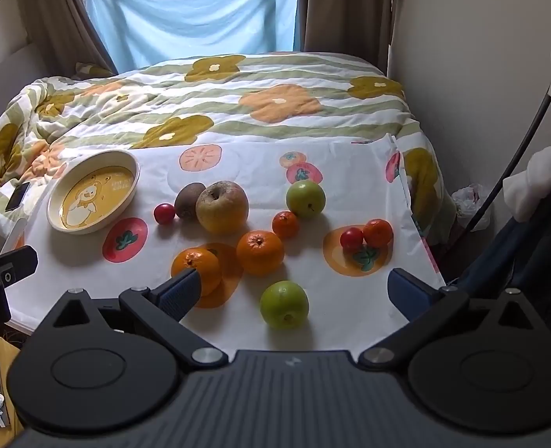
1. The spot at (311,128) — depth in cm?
approx. 87.2 centimeters
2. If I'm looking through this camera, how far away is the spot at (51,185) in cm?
approx. 48.8 centimeters
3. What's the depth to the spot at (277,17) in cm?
approx. 136.5 centimeters
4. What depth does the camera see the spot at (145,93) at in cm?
approx. 109.8 centimeters
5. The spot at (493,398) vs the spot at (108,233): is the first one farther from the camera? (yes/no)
no
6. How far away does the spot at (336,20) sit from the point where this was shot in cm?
approx. 123.6 centimeters
